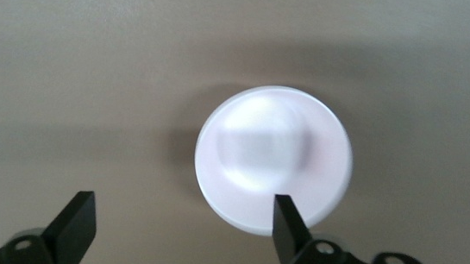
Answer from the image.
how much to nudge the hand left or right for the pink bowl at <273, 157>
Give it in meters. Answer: 0.070 m right
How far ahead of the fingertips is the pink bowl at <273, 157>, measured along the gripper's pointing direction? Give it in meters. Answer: about 0.126 m
